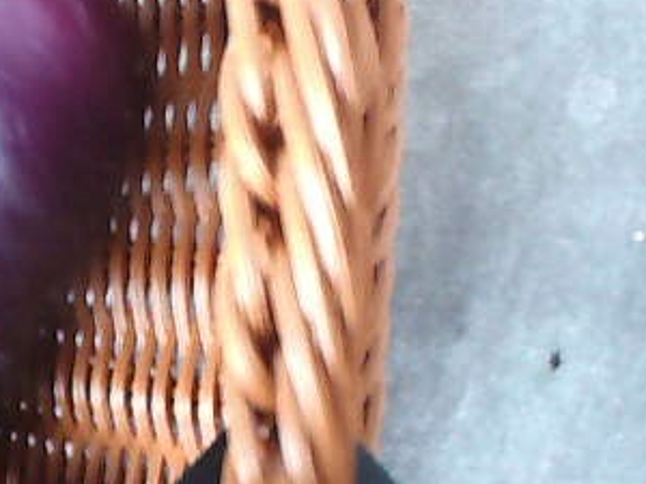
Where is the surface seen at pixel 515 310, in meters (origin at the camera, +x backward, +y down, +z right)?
(-0.223, 0.016, 0.044)

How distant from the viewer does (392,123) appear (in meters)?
0.112

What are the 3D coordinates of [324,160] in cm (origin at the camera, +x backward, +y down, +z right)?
(-9.4, -0.8, 0.0)

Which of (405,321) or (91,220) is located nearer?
(91,220)

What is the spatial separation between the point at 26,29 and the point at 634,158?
0.424 feet

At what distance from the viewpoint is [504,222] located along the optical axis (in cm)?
22.8

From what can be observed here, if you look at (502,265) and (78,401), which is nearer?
(78,401)

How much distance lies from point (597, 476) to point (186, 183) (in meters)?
0.107

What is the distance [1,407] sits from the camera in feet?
0.676

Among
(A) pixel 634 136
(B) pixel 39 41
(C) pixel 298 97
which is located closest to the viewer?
(C) pixel 298 97

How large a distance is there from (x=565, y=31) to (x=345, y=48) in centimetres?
14.5

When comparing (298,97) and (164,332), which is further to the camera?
(164,332)

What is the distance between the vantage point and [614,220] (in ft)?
0.702

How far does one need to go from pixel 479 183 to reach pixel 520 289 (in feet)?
0.091

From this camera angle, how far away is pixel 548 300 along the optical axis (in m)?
0.220

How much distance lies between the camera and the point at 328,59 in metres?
0.095

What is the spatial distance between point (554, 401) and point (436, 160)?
65mm

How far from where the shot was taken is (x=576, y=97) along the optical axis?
0.223 m

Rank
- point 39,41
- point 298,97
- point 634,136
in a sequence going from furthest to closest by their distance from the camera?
point 634,136
point 39,41
point 298,97

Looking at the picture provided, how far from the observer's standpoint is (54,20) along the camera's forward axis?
0.608 ft

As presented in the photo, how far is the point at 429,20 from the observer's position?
0.814 ft

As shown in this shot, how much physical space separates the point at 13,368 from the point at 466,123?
0.119 metres

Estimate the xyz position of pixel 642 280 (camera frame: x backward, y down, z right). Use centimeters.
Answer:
(-20.9, 0.8, 6.8)
